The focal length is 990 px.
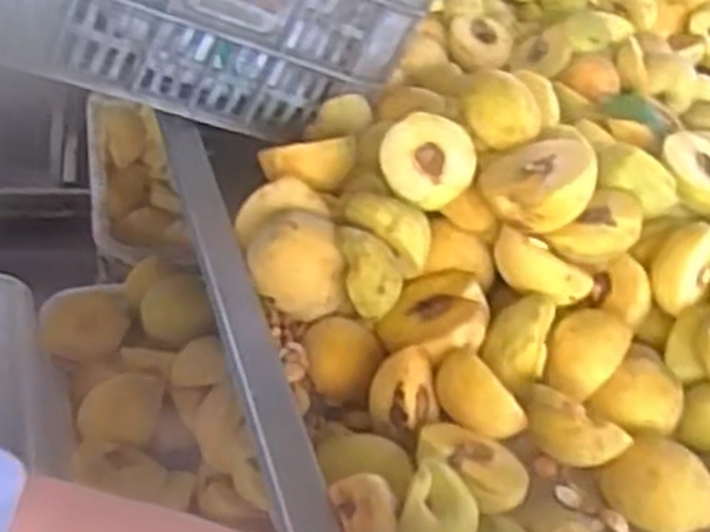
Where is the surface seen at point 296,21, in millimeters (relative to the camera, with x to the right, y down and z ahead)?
(-48, -200, 810)

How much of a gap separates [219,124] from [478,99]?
238 mm

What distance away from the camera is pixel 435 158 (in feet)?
2.29

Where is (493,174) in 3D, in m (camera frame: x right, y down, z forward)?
(0.100, -0.066, 0.714)

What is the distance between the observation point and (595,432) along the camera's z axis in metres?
0.59

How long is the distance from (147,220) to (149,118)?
4.57 inches

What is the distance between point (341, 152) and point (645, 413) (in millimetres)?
286

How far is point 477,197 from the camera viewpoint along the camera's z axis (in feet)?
2.34

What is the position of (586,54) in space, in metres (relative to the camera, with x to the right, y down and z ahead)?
(0.246, -0.224, 1.054)

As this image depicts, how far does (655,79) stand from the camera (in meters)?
1.04

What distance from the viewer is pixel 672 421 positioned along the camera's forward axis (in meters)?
0.64

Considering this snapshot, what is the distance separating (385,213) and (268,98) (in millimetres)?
233

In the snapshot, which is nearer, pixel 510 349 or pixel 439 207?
pixel 510 349

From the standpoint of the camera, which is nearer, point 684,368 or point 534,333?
point 534,333

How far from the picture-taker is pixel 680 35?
1181 millimetres

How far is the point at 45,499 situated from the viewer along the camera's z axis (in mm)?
318

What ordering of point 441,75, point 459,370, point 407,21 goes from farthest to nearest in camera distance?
1. point 441,75
2. point 407,21
3. point 459,370

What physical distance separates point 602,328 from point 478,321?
0.296 ft

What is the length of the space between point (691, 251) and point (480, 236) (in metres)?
0.14

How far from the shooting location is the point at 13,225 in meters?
1.39

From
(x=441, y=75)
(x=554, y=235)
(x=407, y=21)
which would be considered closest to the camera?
(x=554, y=235)

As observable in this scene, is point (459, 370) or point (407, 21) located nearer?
point (459, 370)

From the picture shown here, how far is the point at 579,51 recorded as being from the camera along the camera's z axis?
41.53 inches
